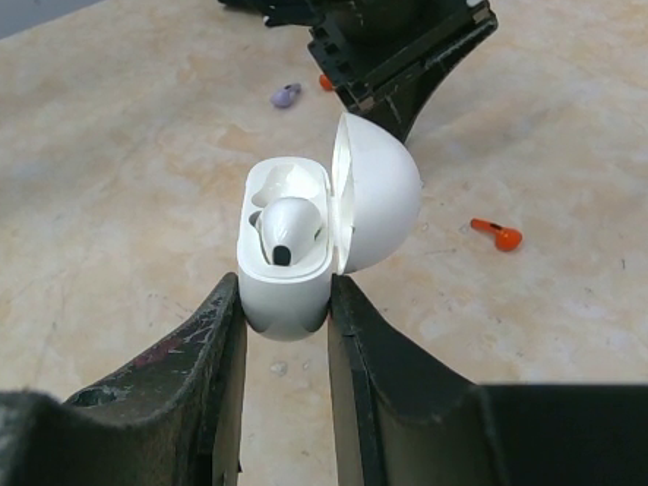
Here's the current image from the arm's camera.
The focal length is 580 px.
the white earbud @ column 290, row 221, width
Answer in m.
0.012 metres.
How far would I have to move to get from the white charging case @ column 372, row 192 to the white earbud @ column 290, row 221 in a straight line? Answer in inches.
0.7 inches.
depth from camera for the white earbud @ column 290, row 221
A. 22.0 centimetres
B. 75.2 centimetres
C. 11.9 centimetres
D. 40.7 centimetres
C. 11.9 centimetres
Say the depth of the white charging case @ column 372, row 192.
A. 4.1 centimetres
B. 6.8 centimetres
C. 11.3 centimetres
C. 11.3 centimetres
